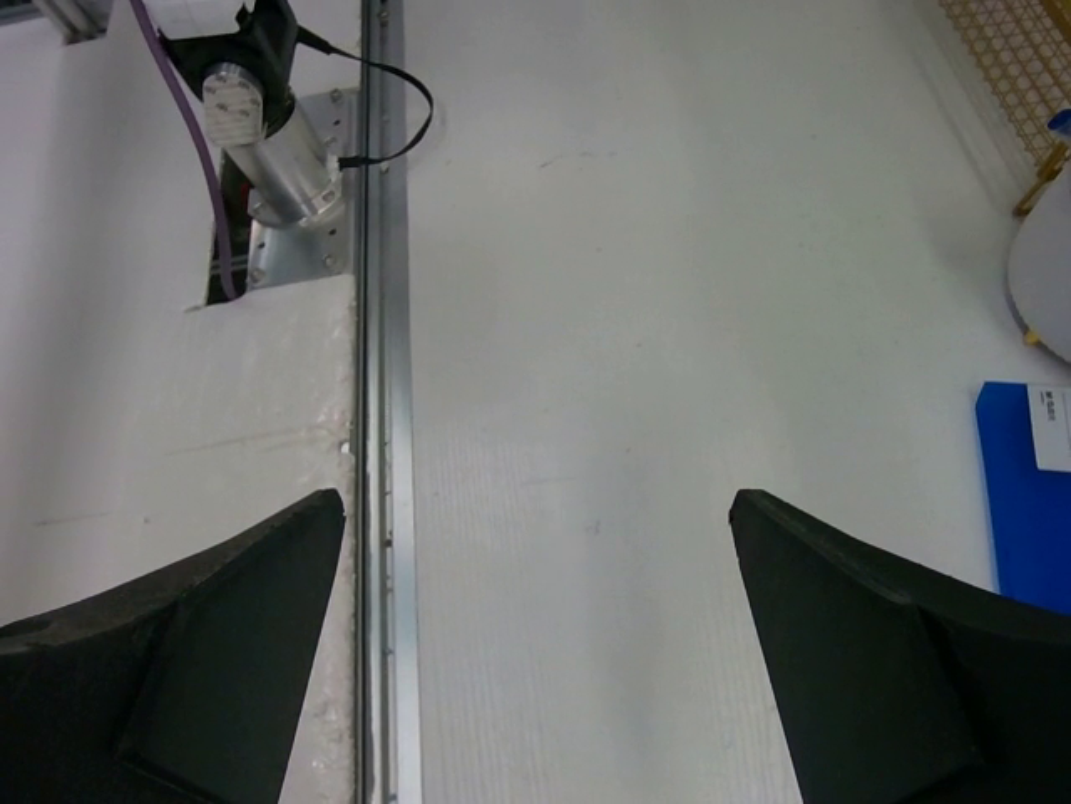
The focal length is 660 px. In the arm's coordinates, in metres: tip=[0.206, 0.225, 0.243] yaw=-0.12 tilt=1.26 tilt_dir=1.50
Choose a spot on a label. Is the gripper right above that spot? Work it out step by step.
Label: pixel (1043, 394)
Going straight down, the gripper lands at: (600, 626)
Error right in the picture ≈ 0.268 m
Error up in the picture ≈ 0.123 m
Picture right, in the arm's axes = (cos(yaw), sin(yaw)) = (cos(-0.12), sin(-0.12)) = (0.993, -0.120)
Picture up, in the arm's axes = (-sin(yaw), cos(yaw)) = (0.120, 0.993)
Move = error right × picture right + error up × picture up = 0.268 × (0.993, -0.120) + 0.123 × (0.120, 0.993) = (0.281, 0.090) m
Target = tip + move = (0.206, 0.225) + (0.281, 0.090) = (0.487, 0.315) m
Distance to move = √(0.281² + 0.090²) = 0.295 m
Lined up (within 0.02 m)? 0.295 ≥ 0.02, so no
